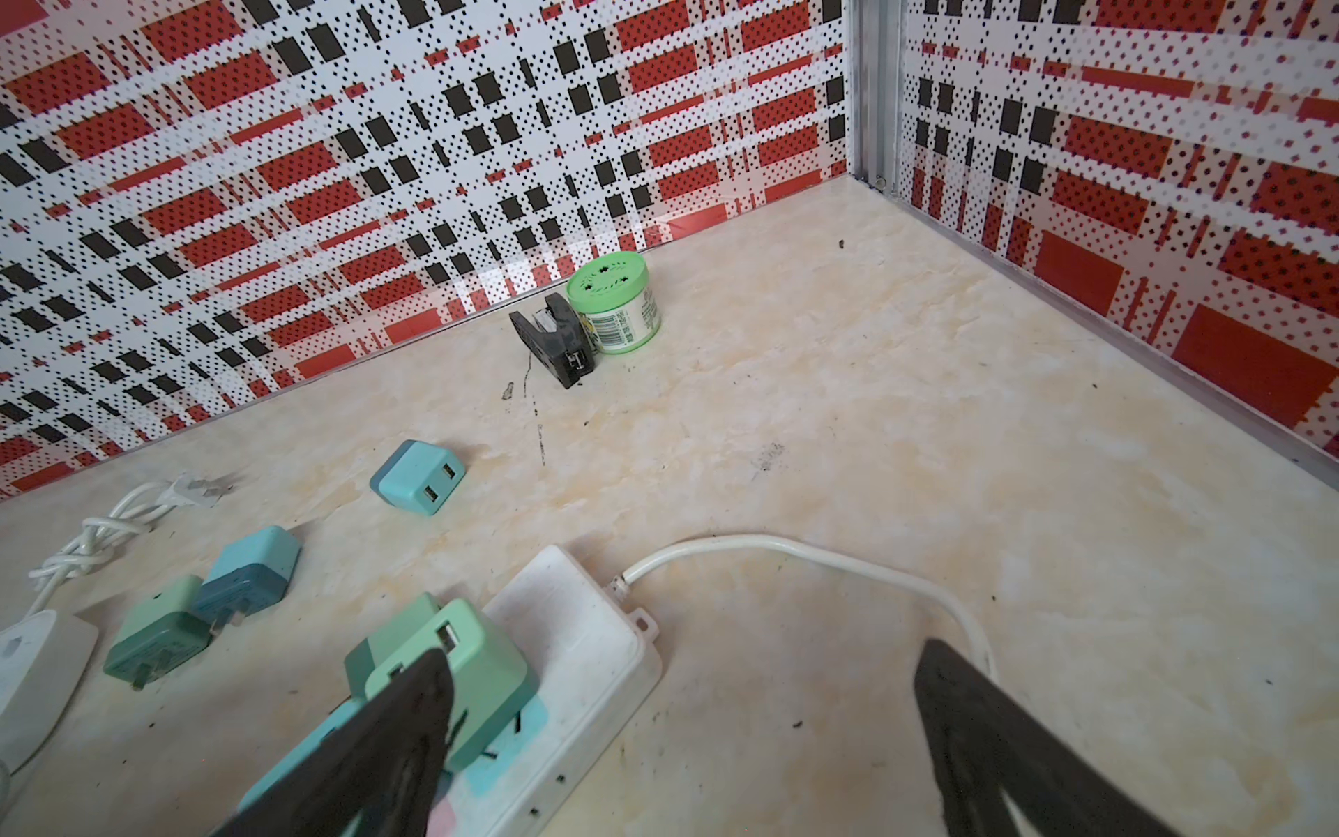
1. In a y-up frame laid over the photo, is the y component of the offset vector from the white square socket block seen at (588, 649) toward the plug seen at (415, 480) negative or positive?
Positive
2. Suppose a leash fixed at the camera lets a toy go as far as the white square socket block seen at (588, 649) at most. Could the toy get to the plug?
No
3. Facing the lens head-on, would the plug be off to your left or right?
Right
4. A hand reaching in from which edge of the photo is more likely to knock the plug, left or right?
Left
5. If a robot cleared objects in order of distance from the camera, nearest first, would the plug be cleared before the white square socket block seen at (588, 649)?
No
